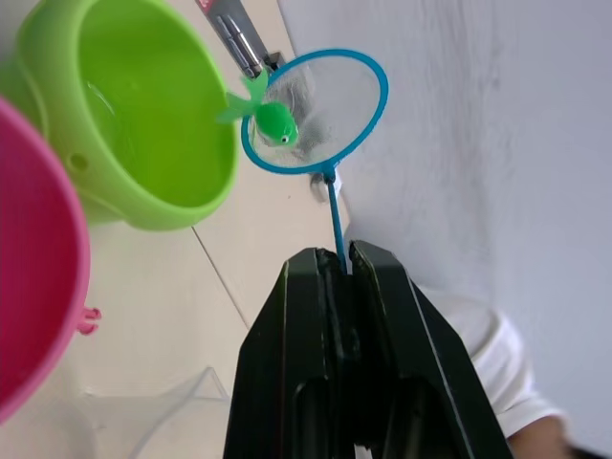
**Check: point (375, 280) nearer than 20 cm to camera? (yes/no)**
yes

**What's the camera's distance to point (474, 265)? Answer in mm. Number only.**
686

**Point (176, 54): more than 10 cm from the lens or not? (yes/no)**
yes

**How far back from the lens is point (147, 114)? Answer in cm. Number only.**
23.1

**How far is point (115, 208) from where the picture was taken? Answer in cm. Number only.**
16.1

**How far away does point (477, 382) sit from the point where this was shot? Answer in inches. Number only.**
2.3

